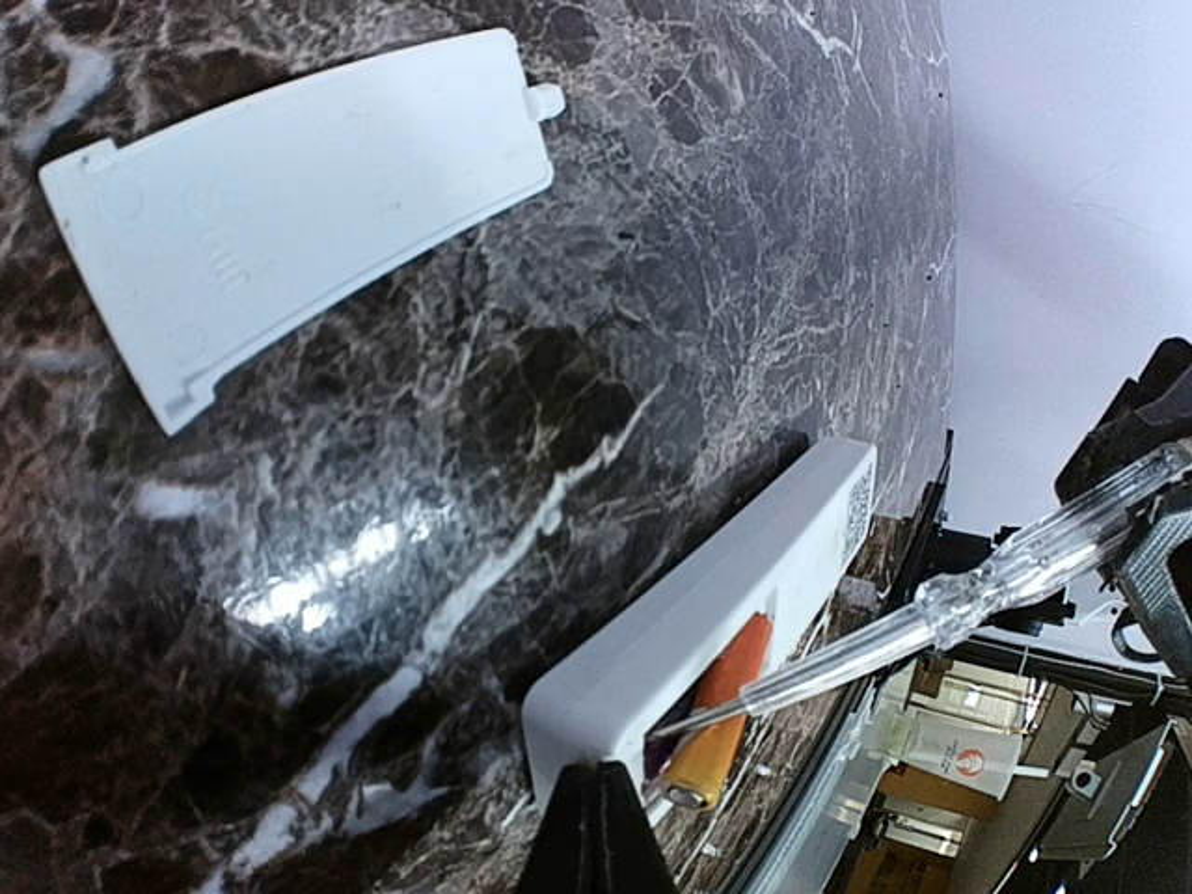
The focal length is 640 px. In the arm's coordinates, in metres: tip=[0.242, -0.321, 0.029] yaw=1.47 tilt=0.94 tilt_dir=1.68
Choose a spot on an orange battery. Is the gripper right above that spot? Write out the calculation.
Orange battery: pixel (697, 772)
Going straight down, the gripper lands at: (516, 747)
Gap right in the picture ≈ 0.018 m
Gap up in the picture ≈ -0.005 m
Picture right, in the arm's axes = (cos(yaw), sin(yaw)) = (cos(1.47), sin(1.47)) = (0.101, 0.995)
Picture up, in the arm's axes = (-sin(yaw), cos(yaw)) = (-0.995, 0.101)
Move = gap right × picture right + gap up × picture up = 0.018 × (0.101, 0.995) + (-0.005) × (-0.995, 0.101) = (0.007, 0.017) m
Target = tip + move = (0.242, -0.321) + (0.007, 0.017) = (0.249, -0.304) m
Distance to move = √(0.007² + 0.017²) = 0.018 m
Lined up (within 0.02 m)? 0.018 < 0.02, so yes
